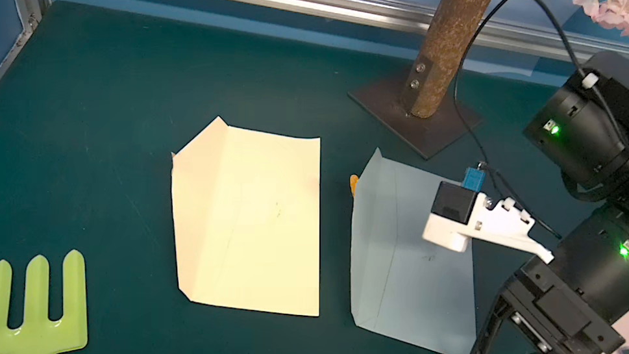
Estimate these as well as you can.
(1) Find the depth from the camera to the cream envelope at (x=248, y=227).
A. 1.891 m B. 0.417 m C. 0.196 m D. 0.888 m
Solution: B
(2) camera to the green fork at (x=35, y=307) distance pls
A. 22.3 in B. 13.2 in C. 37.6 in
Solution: B
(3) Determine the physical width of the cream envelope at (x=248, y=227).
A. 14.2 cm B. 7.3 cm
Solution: A
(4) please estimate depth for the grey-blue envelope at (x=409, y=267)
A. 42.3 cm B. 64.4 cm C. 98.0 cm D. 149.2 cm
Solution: A
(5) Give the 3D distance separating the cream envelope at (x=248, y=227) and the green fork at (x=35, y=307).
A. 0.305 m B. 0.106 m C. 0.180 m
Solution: C
